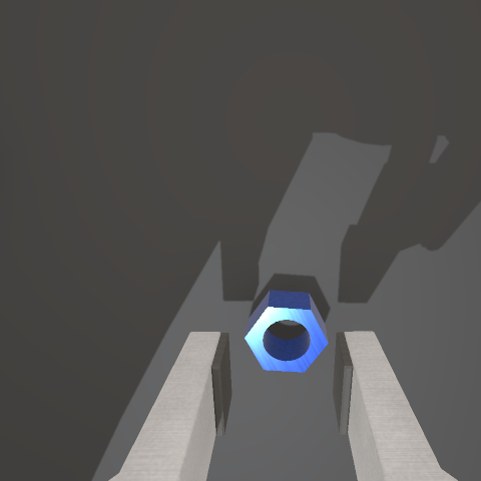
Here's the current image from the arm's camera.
Find the gripper displacement, left-right and up-down in the camera view, that aligns it with the spot at x=90, y=132. -> Left 6.2 centimeters; up 6.5 centimeters
What is the depth gap between the gripper fingertips and the nut at pixel x=282, y=349, along the approach direction only? -> About 2.5 centimeters
By how much should the gripper move forward to bring its tips level with the spot at x=90, y=132? -> About 3.5 centimeters
